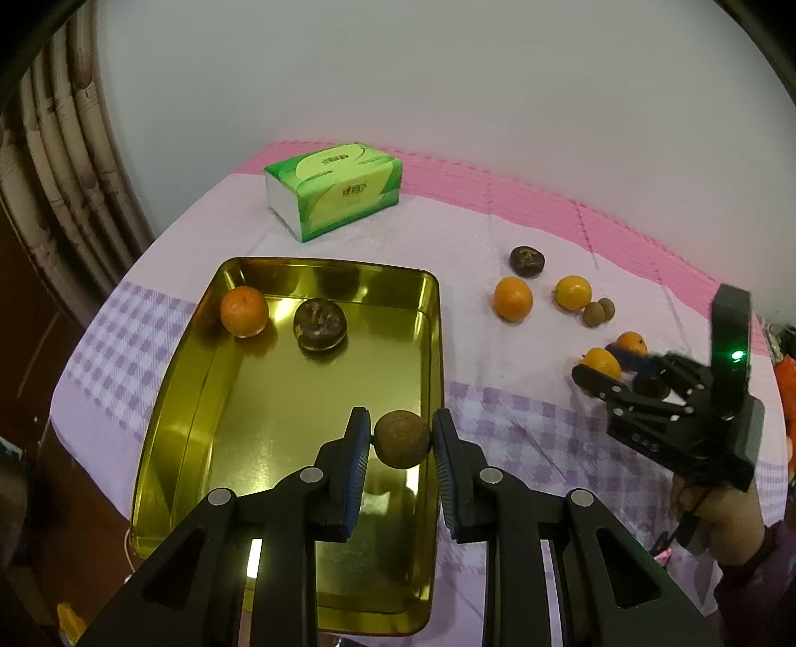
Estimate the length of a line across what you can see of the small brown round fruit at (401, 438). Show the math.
Real size: about 2.3 cm
Endpoints: (399, 469), (403, 410)
Size in pixels = sqrt((403 - 399)^2 + (469 - 410)^2) = 59 px
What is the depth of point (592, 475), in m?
0.190
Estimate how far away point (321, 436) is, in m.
0.198
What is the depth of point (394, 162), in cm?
30.9
